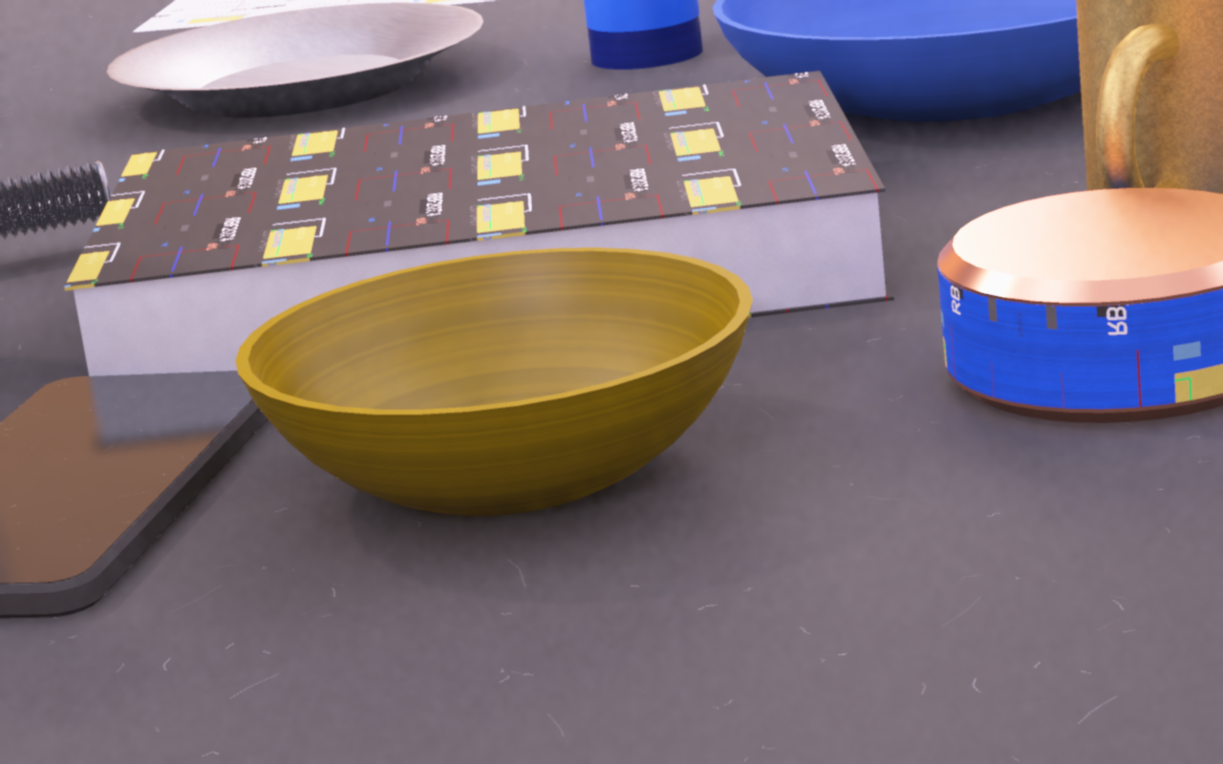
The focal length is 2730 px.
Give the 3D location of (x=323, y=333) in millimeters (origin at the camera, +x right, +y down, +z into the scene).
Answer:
(-71, -12, 674)

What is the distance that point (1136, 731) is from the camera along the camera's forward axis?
49.0 centimetres

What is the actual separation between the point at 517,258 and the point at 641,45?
37.8 centimetres

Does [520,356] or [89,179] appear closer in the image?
[520,356]

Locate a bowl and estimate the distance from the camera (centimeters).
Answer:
(494, 358), 69.0 centimeters

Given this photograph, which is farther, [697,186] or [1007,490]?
[697,186]

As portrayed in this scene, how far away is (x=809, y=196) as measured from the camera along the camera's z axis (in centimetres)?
73.7

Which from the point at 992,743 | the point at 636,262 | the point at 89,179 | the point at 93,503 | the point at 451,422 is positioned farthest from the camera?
the point at 89,179

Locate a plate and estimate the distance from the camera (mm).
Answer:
[296, 57], 1135 mm

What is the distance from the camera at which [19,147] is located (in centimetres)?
105.3

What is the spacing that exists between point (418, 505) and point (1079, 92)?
0.407 m

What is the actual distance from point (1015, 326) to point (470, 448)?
136mm

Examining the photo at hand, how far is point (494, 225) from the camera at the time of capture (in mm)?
744

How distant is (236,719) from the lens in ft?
1.765

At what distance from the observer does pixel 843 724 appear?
1.660ft

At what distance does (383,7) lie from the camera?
1149 millimetres

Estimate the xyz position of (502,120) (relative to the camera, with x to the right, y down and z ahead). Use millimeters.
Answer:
(-35, -82, 863)

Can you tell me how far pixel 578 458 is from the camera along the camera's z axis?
0.599m

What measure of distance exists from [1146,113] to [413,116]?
1.196ft
